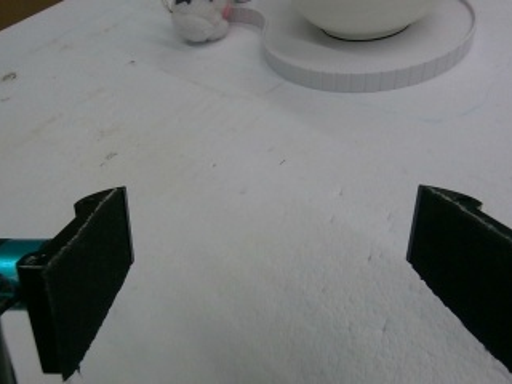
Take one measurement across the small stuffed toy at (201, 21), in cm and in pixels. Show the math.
Physical size: about 5.1 cm
Edge pixels: (173, 21), (226, 21)
Size in the image = 226 - 173 = 53 px
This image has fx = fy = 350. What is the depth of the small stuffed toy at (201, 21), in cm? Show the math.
Distance from the camera = focal length * physical size / size in the image = 350 * 5.1 / 53 = 33.7 cm
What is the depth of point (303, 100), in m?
0.26
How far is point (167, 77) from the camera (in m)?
0.31
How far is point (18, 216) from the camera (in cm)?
22.8
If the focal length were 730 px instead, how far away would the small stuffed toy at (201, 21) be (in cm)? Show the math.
Distance from the camera = focal length * physical size / size in the image = 730 * 5.1 / 53 = 70.2 cm
